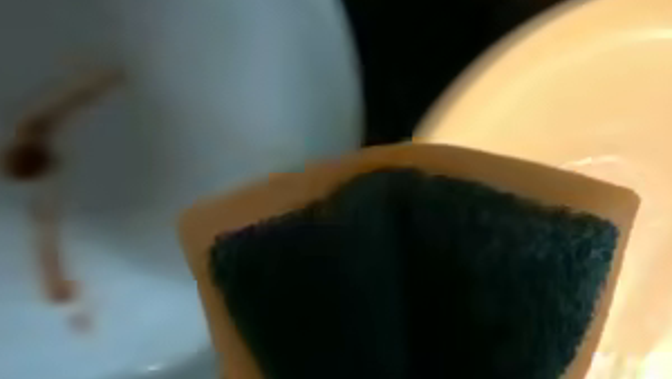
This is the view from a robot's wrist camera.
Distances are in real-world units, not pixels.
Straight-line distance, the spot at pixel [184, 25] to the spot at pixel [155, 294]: 0.08 m.
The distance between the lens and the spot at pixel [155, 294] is 0.22 m.
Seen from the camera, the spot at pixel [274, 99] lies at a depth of 0.23 m.
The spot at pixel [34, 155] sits 0.21 m from the camera.
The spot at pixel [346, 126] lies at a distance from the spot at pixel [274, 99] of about 0.02 m.
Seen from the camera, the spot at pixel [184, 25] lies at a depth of 0.22 m.
